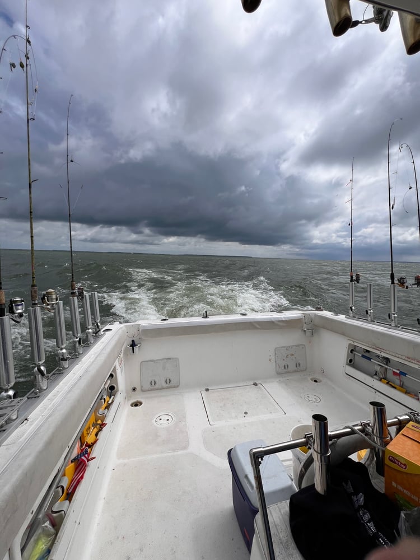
The white bucket is how far from the camera?
Options: 135 centimeters | 266 centimeters | 69 centimeters
135 centimeters
Taking depth into account, what's the distance between the deck access plate at pixel 239,403 and the rod holder tube at pixel 321,452?
Options: 756 centimeters | 460 centimeters | 280 centimeters | 170 centimeters
170 centimeters
Can you see whether the chrome rod holder at pixel 37,349 or the spot at pixel 199,446 is farther from the camera?
Options: the spot at pixel 199,446 | the chrome rod holder at pixel 37,349
the spot at pixel 199,446
quick q: the deck access plate at pixel 239,403 farther from cam than the rod holder tube at pixel 321,452?
Options: No | Yes
Yes
